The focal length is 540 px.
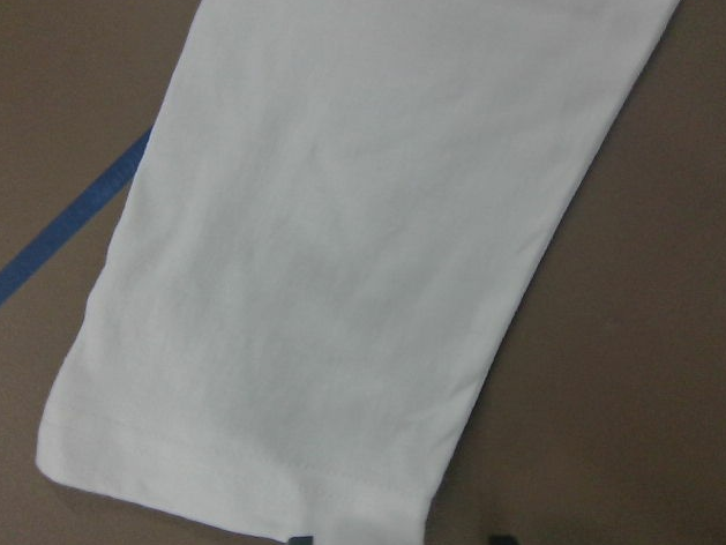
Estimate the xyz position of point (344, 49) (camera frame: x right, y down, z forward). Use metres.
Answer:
(-0.007, -0.081, 0.194)

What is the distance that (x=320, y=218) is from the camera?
0.596 ft

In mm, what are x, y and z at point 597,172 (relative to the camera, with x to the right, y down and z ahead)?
(77, -33, 177)

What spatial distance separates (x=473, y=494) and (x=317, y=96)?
0.464 ft

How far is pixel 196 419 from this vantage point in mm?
171

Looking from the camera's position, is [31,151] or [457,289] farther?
[31,151]

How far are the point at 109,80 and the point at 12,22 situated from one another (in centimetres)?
5.1

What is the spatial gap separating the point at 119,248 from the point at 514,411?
0.14 metres

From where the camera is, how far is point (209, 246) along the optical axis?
0.18m

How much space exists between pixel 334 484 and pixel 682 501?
10.2 centimetres

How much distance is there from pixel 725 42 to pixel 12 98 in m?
0.26

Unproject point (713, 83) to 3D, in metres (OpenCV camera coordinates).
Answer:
(0.118, -0.064, 0.180)

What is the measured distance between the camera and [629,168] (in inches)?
6.96

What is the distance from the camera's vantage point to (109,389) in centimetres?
17.5

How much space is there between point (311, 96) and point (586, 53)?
0.10 metres

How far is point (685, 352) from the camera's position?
16.4 centimetres

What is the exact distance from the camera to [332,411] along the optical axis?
16.7cm

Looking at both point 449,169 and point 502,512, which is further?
point 449,169

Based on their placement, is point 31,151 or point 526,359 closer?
point 526,359

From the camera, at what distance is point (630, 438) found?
0.526 ft

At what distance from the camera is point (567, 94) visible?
18.3 cm
